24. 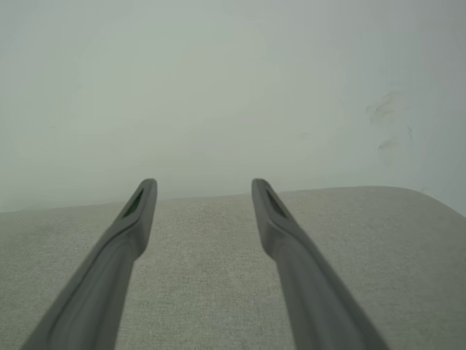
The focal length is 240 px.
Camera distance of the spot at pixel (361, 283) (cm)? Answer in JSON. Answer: {"answer_cm": 27.0}
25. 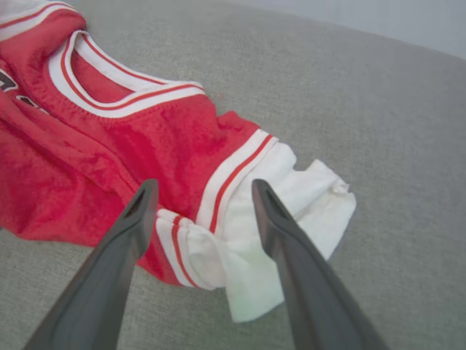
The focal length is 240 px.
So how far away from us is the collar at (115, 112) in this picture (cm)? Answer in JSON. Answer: {"answer_cm": 16.6}
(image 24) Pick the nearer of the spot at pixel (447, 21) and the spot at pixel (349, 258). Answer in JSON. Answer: {"answer": "spot at pixel (349, 258)"}
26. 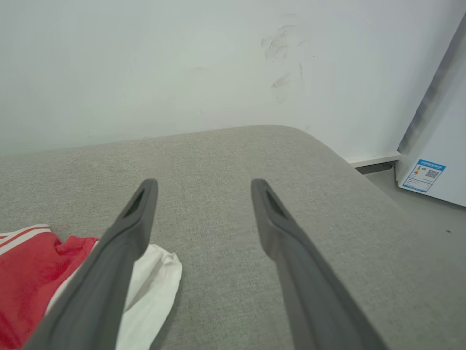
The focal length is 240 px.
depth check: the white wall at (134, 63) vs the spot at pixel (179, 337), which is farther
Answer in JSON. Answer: {"answer": "white wall at (134, 63)"}
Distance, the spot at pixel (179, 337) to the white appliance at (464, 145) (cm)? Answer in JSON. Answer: {"answer_cm": 100.0}
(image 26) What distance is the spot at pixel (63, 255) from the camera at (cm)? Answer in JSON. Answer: {"answer_cm": 18.5}
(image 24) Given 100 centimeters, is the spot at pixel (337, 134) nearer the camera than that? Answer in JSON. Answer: {"answer": true}
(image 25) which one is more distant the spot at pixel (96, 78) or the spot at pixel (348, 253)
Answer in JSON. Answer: {"answer": "spot at pixel (96, 78)"}
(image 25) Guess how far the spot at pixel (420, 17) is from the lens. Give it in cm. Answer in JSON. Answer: {"answer_cm": 43.9}
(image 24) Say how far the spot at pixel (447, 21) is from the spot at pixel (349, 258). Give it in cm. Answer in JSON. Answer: {"answer_cm": 59.7}
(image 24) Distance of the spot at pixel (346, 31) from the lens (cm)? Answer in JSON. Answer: {"answer_cm": 53.9}
